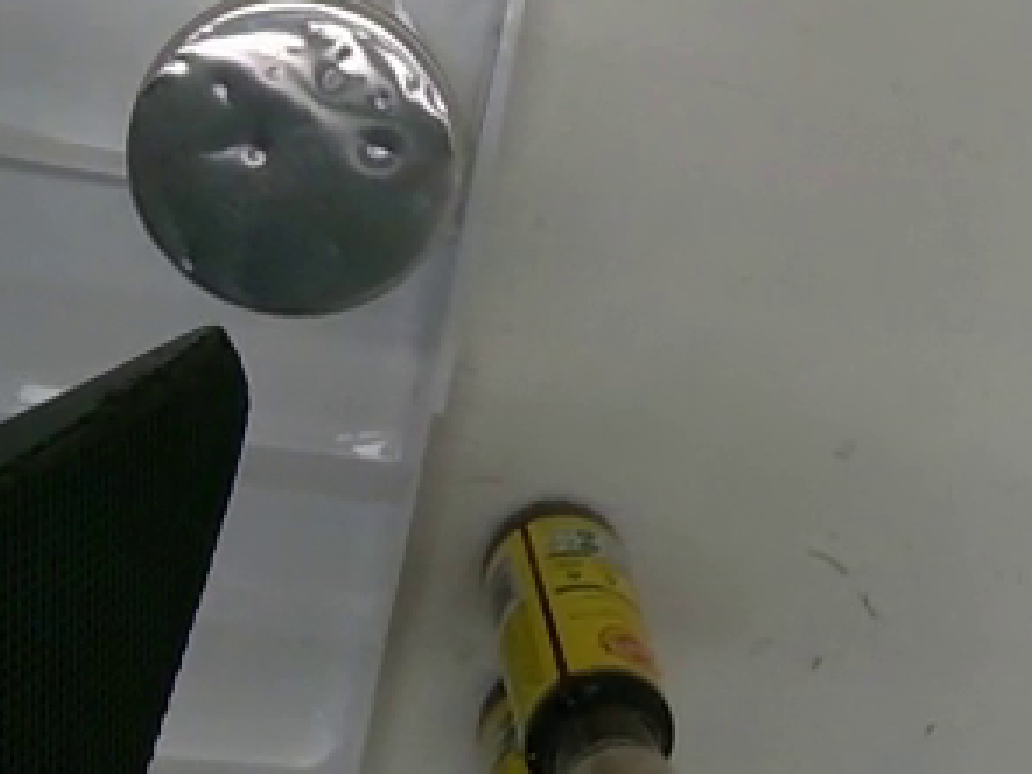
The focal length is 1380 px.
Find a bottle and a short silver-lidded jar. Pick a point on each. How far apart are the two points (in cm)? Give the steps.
Bottle: at (582, 681), depth ≈ 32.7 cm
Short silver-lidded jar: at (295, 141), depth ≈ 23.8 cm
Difference across the image ≈ 13.1 cm
Depth difference = 32.7 - 23.8 = 8.9 cm
Distance = sqrt(difference across the image^2 + depth difference^2) = sqrt(13.1^2 + 8.9^2) = 15.8 cm
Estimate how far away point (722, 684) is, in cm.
44.9
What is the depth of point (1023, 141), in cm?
43.7
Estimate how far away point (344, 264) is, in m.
0.245
